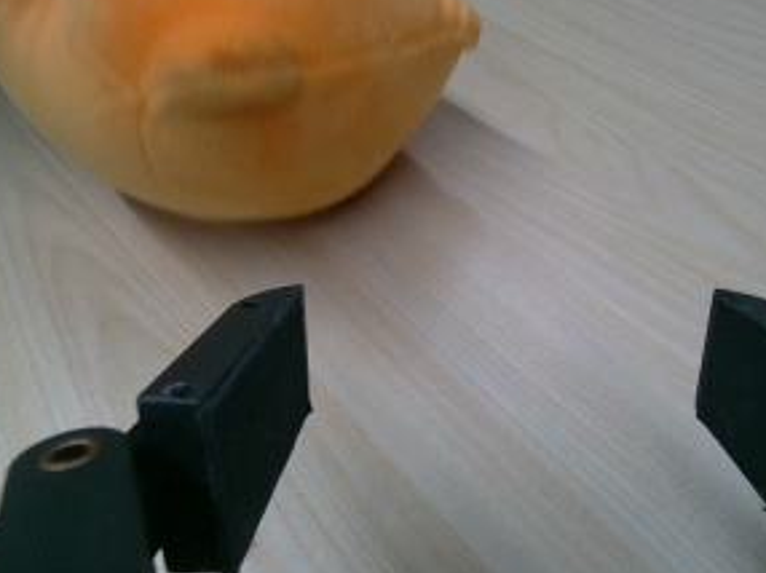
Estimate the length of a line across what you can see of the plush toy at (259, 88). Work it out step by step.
Physical span ≈ 12.8 cm
Opposite edges: (4, 88), (440, 88)
Span in pixels = 440 - 4 = 436 px
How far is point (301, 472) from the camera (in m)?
0.148
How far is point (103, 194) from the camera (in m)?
0.218
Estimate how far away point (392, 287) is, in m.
0.186
